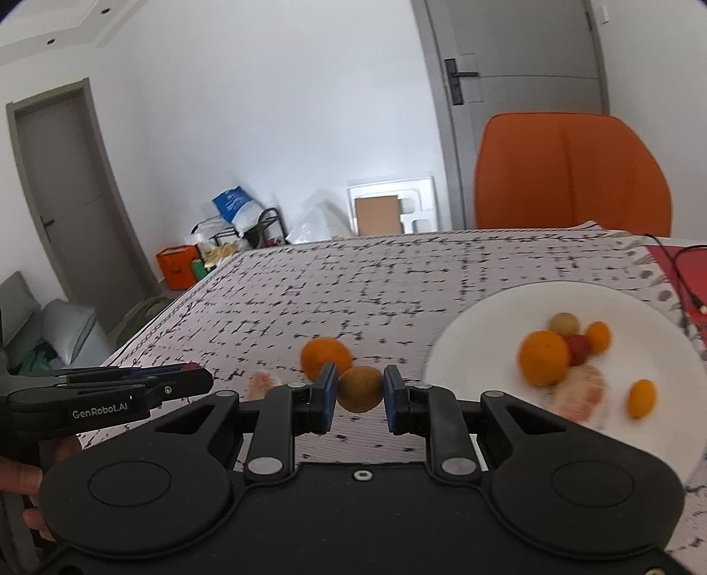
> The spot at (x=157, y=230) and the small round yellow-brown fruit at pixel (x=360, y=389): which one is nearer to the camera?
small round yellow-brown fruit at pixel (x=360, y=389)
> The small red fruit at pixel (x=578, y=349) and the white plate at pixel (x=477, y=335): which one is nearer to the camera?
small red fruit
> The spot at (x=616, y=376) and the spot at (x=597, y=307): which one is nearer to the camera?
spot at (x=616, y=376)
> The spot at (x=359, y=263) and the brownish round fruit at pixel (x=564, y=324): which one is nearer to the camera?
brownish round fruit at pixel (x=564, y=324)
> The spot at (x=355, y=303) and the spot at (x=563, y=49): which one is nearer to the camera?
spot at (x=355, y=303)
